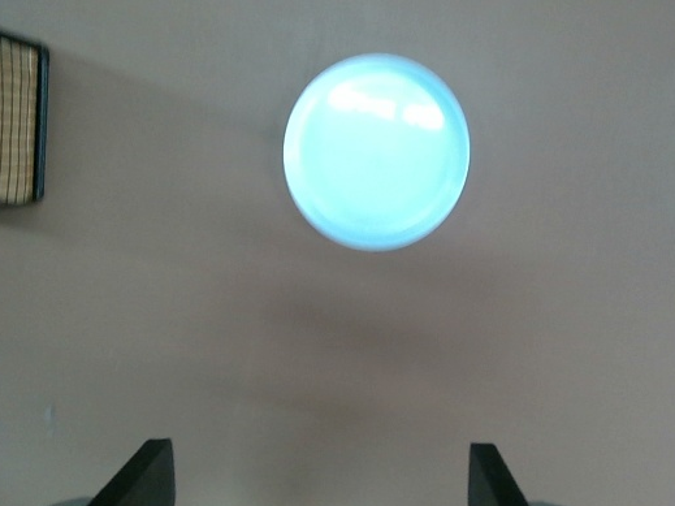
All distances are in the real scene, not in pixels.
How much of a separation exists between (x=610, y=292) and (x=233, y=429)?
0.46 metres

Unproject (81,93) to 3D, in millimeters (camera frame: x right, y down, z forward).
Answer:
(-259, -162, 525)

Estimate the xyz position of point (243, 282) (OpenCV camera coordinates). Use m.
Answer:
(-0.102, 0.033, 0.559)

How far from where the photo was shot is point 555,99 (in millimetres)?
496

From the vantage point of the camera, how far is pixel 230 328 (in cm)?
57.1

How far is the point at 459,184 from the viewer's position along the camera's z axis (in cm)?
51.0

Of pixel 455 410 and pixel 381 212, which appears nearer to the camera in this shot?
pixel 381 212

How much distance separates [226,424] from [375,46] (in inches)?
17.84

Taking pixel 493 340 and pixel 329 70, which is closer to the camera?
pixel 329 70

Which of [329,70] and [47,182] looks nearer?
[329,70]

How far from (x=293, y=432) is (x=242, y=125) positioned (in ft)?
1.17

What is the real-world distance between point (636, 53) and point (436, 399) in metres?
0.42

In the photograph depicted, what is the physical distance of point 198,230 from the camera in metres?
0.55

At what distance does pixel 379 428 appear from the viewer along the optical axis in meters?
0.59

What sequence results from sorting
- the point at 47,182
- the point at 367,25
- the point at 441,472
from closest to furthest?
the point at 367,25 < the point at 47,182 < the point at 441,472

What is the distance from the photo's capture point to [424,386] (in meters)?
0.57

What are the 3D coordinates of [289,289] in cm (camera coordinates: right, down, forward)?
(-5.2, 4.0, 55.7)

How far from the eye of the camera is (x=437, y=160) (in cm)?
51.3

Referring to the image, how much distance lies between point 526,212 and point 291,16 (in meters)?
0.31

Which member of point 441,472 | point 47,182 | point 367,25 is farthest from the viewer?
point 441,472

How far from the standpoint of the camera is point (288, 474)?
1.999 ft

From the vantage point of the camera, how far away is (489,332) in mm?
553

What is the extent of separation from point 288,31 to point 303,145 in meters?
0.11
